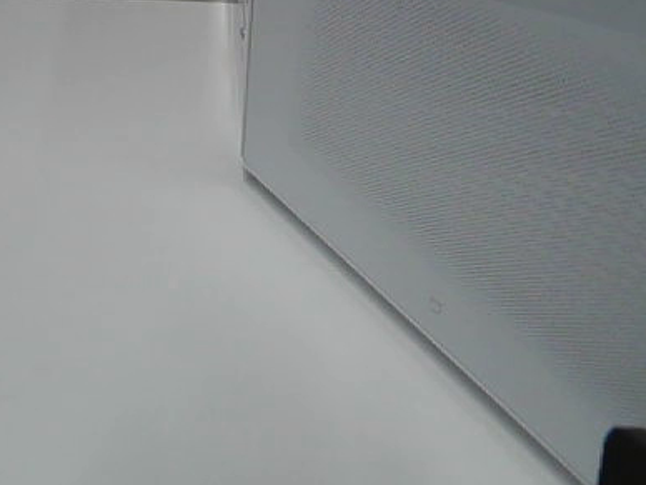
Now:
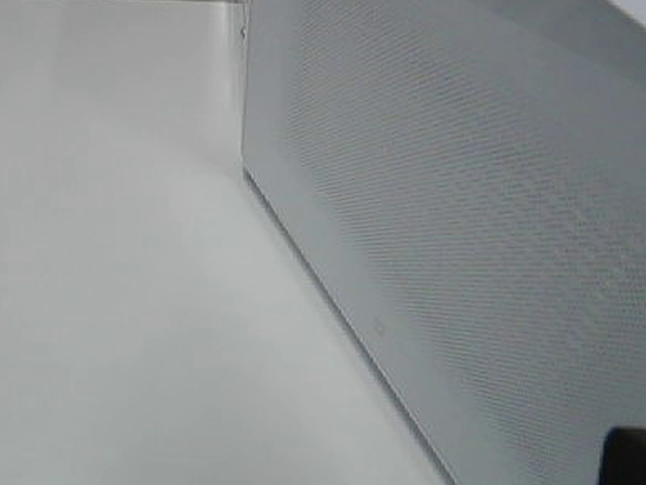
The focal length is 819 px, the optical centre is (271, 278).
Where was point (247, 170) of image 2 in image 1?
[250, 172]
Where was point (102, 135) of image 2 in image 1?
[102, 136]
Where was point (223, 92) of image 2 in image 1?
[224, 93]
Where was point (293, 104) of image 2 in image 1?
[294, 106]
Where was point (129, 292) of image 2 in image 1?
[129, 294]
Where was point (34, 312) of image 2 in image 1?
[35, 314]
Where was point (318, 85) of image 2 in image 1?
[319, 88]
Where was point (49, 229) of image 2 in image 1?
[49, 230]
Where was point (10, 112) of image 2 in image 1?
[11, 113]
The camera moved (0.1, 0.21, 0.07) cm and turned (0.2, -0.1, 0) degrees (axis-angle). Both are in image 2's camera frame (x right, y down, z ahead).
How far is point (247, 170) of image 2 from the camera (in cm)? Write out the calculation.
Match in image 1: (250, 172)
Lens distortion: small
With the camera's turn undone = (250, 172) rotated by (-0.2, 0.1, 0) degrees = (251, 175)
Disparity in y = 175 - 170 = 5 px, too small to triangulate
Estimated depth ≈ 46.2 cm
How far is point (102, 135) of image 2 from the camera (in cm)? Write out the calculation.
Match in image 1: (102, 136)
Lens distortion: small
With the camera's turn undone = (102, 136) rotated by (-0.2, 0.1, 0) degrees = (104, 139)
Disparity in y = 139 - 135 = 4 px, too small to triangulate
Estimated depth ≈ 48.6 cm
